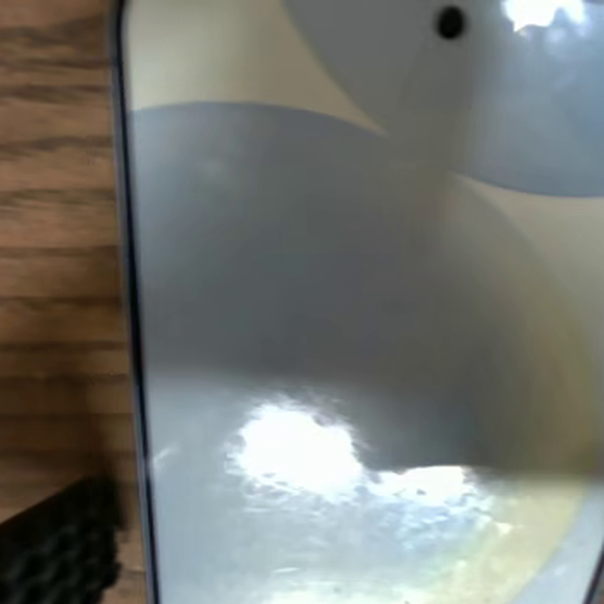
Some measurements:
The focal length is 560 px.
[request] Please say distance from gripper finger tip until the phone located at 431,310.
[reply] Around 4.0 cm to the phone located at 431,310.
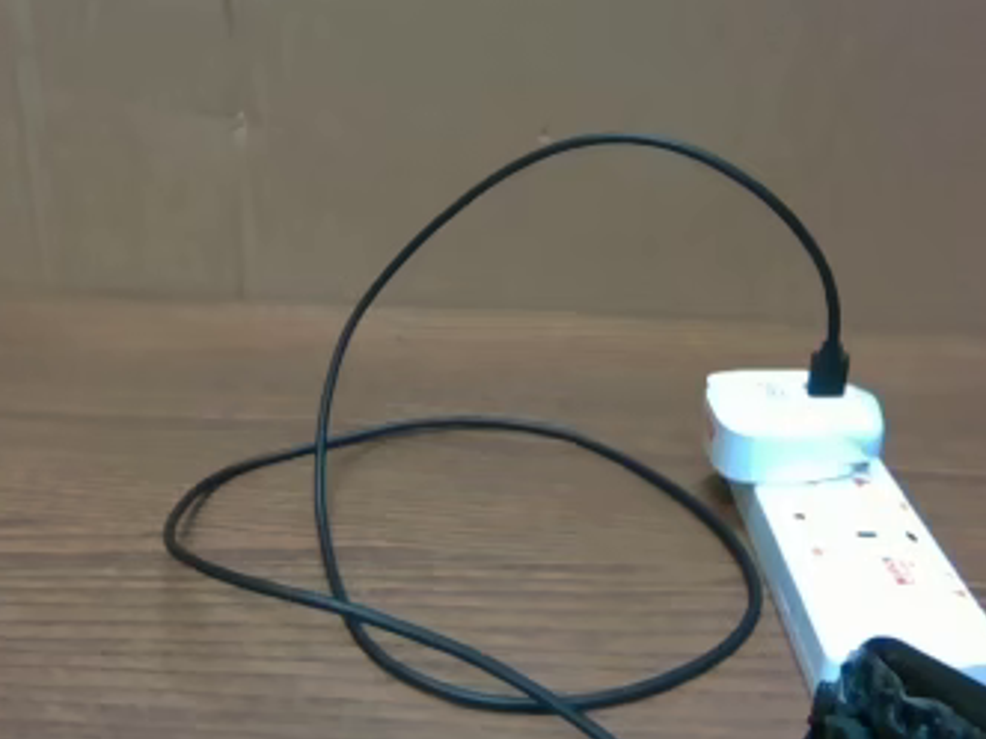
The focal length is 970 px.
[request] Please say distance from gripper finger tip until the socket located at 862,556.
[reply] Around 32.7 cm to the socket located at 862,556.
